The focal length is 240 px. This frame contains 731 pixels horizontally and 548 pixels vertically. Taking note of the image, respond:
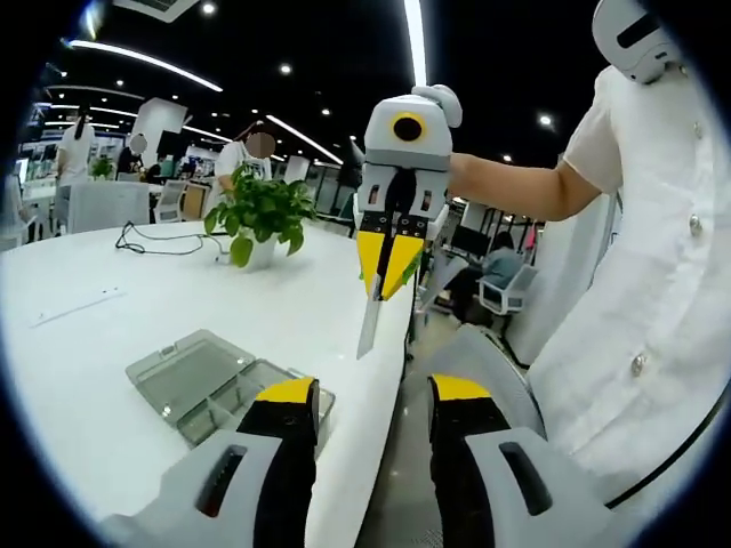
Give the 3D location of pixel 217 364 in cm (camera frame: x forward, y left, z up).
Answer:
(25.8, 20.4, -12.3)

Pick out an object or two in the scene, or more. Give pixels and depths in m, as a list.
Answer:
- box [195,378]: 0.217 m

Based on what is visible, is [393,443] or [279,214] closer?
[393,443]

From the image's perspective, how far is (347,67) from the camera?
2.510 m

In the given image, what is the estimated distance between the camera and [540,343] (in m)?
1.771

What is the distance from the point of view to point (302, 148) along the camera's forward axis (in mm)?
5143

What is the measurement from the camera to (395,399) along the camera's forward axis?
343 millimetres

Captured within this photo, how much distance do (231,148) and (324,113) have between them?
3.452 metres

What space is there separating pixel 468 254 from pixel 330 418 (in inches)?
134.86

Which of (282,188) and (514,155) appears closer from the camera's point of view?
(282,188)

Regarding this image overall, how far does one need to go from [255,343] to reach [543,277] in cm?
260.4

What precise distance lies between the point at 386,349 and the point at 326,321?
14.9 centimetres

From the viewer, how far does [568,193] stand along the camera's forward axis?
277 mm

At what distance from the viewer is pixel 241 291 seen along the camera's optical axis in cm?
52.3

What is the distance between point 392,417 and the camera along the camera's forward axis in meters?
0.303

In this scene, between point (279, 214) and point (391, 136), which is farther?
point (279, 214)

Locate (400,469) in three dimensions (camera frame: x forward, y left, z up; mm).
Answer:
(212, -35, -232)

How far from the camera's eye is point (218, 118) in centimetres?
388.2
